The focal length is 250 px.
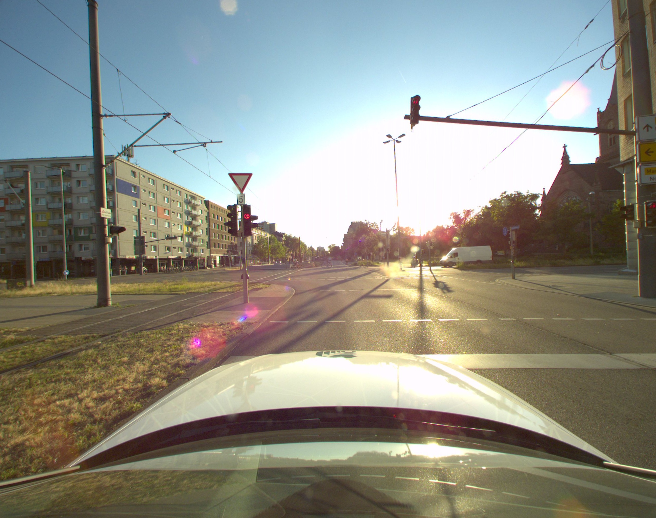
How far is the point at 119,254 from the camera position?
4355 cm

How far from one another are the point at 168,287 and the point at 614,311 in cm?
1846

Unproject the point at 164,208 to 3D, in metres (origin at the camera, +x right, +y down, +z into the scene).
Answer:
(-38.05, -10.95, 55.42)

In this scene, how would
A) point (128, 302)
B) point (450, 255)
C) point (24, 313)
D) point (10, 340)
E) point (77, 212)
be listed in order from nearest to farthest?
1. point (10, 340)
2. point (24, 313)
3. point (128, 302)
4. point (450, 255)
5. point (77, 212)

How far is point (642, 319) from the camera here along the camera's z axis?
19.0ft

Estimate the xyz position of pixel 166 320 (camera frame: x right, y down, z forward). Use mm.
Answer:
(-4497, 1672, 6632)

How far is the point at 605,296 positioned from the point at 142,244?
55902mm

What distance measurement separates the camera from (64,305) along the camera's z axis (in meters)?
9.30

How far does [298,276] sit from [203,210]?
207 ft

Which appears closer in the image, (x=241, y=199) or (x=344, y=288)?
(x=241, y=199)

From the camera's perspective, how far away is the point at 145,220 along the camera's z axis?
4980cm

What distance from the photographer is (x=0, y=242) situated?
43.5 m

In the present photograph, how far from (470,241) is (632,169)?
234ft

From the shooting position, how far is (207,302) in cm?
959

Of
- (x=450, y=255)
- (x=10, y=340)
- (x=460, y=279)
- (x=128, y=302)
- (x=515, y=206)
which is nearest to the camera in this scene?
(x=10, y=340)

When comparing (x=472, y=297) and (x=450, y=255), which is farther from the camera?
(x=450, y=255)

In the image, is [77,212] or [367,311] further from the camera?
[77,212]

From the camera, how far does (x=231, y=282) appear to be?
17405 mm

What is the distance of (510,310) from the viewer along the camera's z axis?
22.4 ft

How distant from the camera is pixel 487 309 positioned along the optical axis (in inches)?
274

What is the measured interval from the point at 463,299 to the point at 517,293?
10.9ft

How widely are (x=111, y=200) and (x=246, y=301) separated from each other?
169ft

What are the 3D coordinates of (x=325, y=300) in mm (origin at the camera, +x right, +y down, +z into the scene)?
(-263, 1563, 9148)
